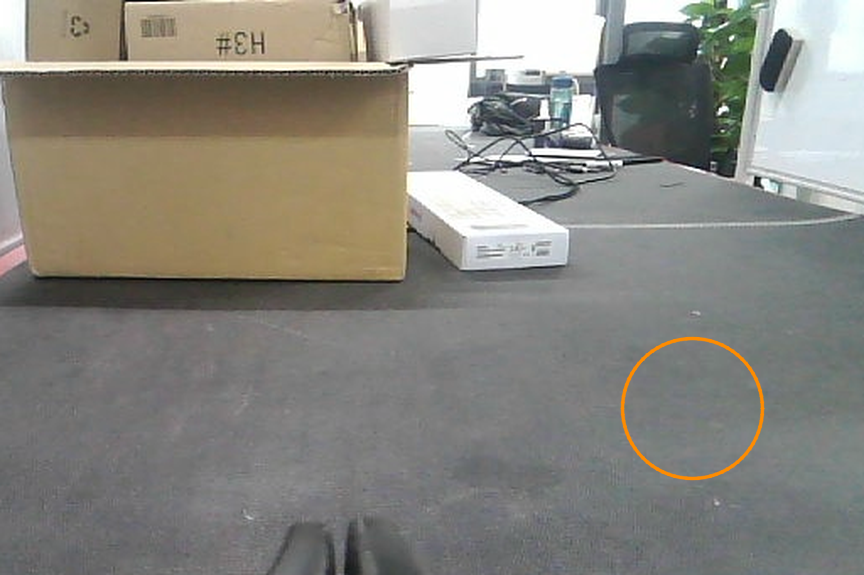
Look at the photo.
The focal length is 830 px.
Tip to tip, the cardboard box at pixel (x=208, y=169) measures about 43.6cm.
